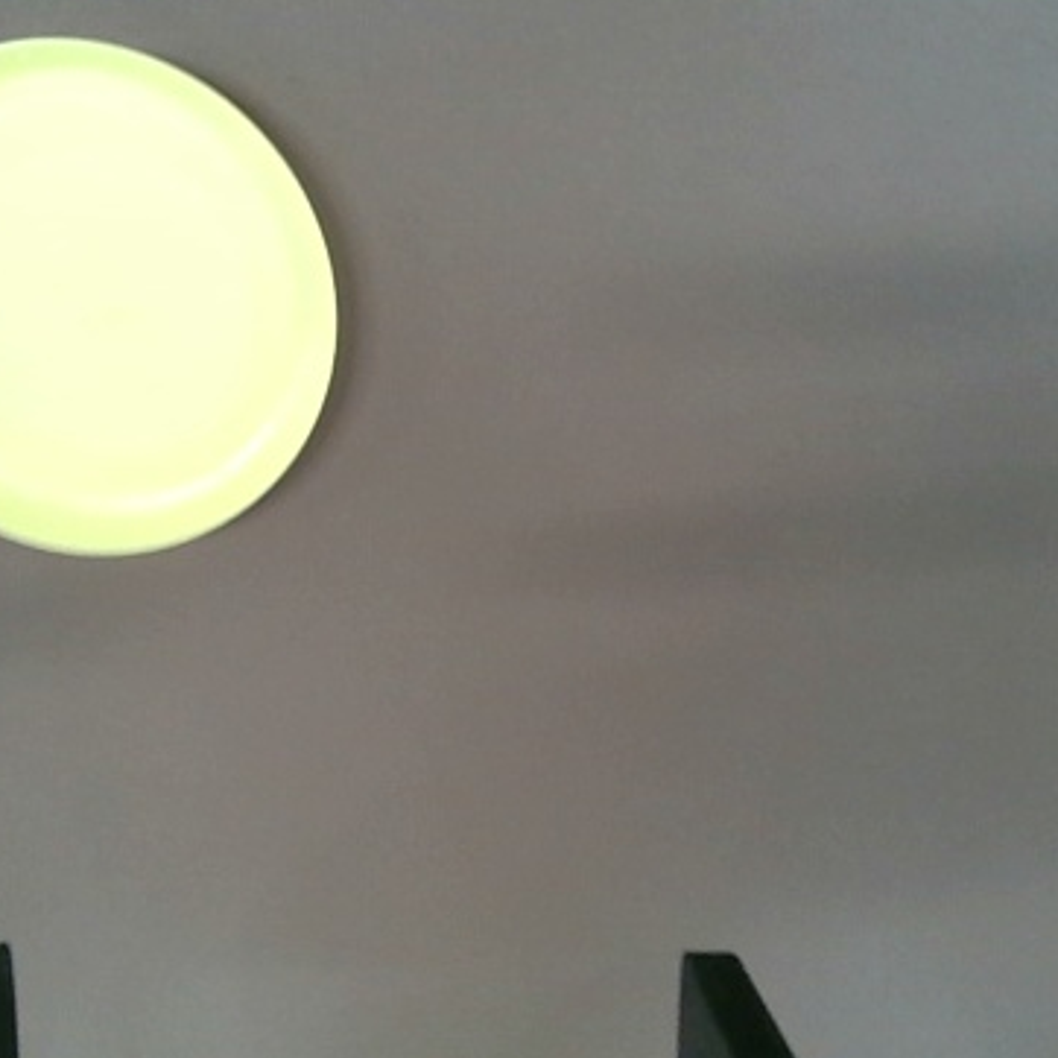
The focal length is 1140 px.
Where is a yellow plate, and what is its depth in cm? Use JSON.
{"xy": [80, 287], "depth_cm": 42.1}
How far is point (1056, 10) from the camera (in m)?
0.400
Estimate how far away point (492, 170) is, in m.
0.414
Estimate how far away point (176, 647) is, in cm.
48.3
